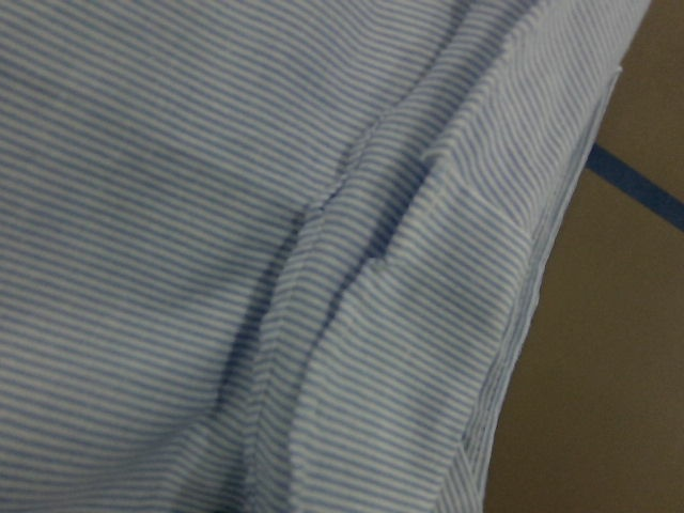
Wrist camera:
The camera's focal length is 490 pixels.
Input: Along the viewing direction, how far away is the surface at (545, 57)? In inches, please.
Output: 6.2 inches or so.
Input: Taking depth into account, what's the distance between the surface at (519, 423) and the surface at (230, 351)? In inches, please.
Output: Close to 4.2 inches.
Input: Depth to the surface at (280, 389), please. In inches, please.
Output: Maybe 5.1 inches.
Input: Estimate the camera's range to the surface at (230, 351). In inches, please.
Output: I'd estimate 5.1 inches.
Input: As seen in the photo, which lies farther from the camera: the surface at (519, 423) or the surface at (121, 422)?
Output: the surface at (519, 423)
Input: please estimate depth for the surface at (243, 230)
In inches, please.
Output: The camera is 5.1 inches from the surface at (243, 230).
